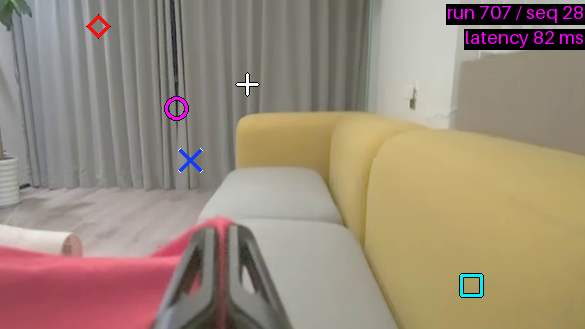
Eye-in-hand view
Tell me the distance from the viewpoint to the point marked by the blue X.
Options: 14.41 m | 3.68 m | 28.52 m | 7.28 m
3.68 m

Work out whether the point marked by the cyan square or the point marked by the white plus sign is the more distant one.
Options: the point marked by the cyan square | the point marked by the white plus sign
the point marked by the white plus sign

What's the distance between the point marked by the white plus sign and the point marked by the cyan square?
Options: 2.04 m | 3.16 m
3.16 m

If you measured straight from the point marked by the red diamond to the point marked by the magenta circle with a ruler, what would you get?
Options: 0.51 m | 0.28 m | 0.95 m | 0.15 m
0.95 m

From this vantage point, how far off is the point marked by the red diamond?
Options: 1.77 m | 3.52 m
3.52 m

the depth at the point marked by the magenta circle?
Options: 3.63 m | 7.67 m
3.63 m

